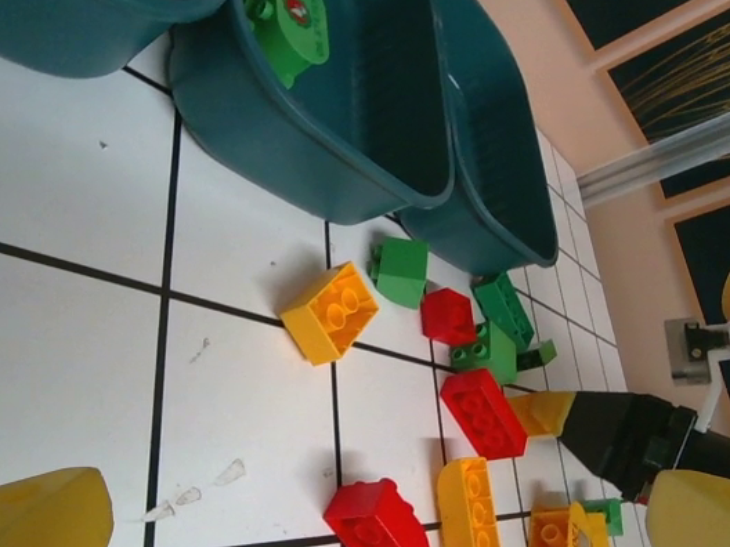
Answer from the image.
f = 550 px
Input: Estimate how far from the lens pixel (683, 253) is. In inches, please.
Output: 31.3 in
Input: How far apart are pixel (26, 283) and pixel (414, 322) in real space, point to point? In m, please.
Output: 0.235 m
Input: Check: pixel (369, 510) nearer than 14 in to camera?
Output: Yes
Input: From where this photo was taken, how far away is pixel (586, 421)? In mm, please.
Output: 361 mm
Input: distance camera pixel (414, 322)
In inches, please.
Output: 14.3 in
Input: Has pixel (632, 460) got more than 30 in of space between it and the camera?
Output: No
